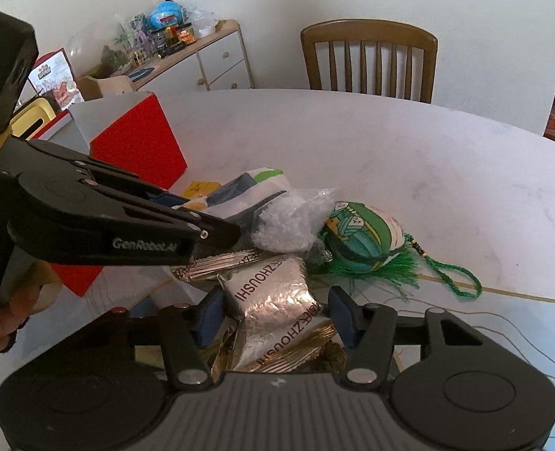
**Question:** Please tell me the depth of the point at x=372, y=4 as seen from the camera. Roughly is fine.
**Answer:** 73 cm

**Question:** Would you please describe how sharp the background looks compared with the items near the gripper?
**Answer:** The background is somewhat softer and blurrier than the items near the gripper.

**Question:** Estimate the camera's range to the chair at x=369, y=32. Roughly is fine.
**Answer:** 72 cm

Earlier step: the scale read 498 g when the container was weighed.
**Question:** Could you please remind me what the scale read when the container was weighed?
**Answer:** 498 g

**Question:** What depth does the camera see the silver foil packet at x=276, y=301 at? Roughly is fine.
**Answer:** 13 cm

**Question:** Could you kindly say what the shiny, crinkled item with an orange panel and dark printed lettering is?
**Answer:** A foil packet

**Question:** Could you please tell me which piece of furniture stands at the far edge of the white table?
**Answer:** A wooden chair with a slatted back stands at the far edge of the table.

